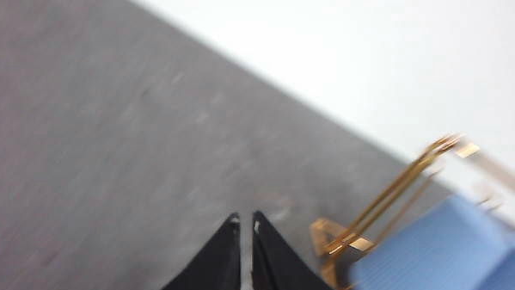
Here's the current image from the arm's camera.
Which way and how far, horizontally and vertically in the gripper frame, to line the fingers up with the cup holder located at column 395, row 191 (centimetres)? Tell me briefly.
You'd move 13.9cm to the right and 11.0cm down.

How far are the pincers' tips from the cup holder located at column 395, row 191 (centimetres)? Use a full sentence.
The fingertips are 28.2cm from the cup holder located at column 395, row 191.

